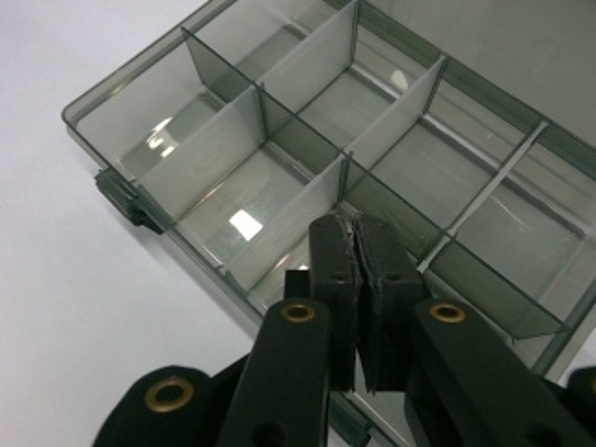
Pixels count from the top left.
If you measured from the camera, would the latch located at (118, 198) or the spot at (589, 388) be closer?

The spot at (589, 388) sits closer.

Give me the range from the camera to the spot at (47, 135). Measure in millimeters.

211 mm from the camera.

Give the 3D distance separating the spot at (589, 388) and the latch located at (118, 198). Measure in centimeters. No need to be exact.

About 16 cm.

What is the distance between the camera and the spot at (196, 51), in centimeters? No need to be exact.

Maybe 18 cm.

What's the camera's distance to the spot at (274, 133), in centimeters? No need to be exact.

Its depth is about 19 cm.

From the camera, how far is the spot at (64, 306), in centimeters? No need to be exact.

I'd say 18 cm.

